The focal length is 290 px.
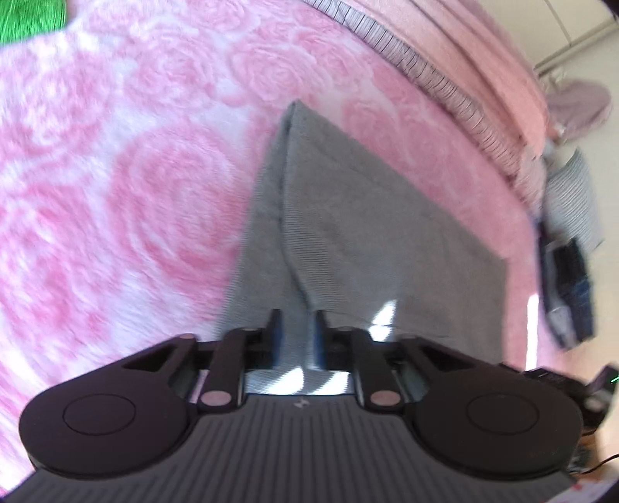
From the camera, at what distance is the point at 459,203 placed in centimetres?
42.7

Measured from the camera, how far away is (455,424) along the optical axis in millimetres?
47

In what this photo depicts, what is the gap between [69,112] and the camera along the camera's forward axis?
0.14m

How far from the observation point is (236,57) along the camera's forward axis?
25.5 cm

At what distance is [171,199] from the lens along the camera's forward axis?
17.3cm

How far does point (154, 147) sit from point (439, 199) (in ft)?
1.20

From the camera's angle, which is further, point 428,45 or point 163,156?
point 428,45

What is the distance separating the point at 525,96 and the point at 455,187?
0.32m

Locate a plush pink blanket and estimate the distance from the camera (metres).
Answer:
(115, 193), 0.153 metres

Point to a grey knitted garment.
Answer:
(348, 216)

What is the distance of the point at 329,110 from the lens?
0.30 metres

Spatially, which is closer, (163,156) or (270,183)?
(163,156)

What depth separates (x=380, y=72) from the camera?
0.42 m

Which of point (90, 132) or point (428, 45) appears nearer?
point (90, 132)

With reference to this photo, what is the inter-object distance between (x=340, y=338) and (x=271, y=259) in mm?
102

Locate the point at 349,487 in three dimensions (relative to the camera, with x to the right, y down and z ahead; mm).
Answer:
(8, 41, 36)

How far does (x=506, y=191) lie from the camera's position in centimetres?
65.3

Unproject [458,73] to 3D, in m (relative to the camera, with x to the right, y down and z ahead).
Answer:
(0.315, -0.347, 0.443)

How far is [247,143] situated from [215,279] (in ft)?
0.38
